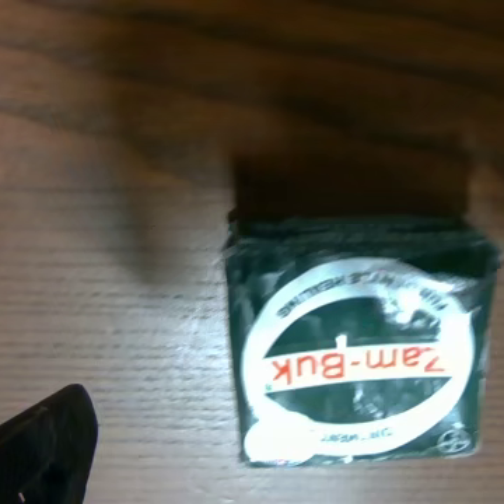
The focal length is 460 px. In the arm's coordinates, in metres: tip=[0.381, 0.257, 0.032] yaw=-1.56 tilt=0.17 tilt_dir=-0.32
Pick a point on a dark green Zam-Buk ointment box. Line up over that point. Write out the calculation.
Dark green Zam-Buk ointment box: at (360, 293)
Going straight down, the gripper lands at: (309, 381)
Error right in the image ≈ 0.011 m
Error up in the image ≈ 0.022 m
Image right, in the arm's axes = (cos(yaw), sin(yaw)) = (cos(-1.56), sin(-1.56)) = (0.011, -1.000)
Image up, in the arm's axes = (-sin(yaw), cos(yaw)) = (1.000, 0.011)
Move = error right × image right + error up × image up = 0.011 × (0.011, -1.000) + 0.022 × (1.000, 0.011) = (0.022, -0.011) m
New position = tip + move = (0.381, 0.257) + (0.022, -0.011) = (0.403, 0.246) m
Distance to move = √(0.022² + (-0.011)²) = 0.025 m
Lined up already (within 0.02 m)? 0.025 ≥ 0.02, so no
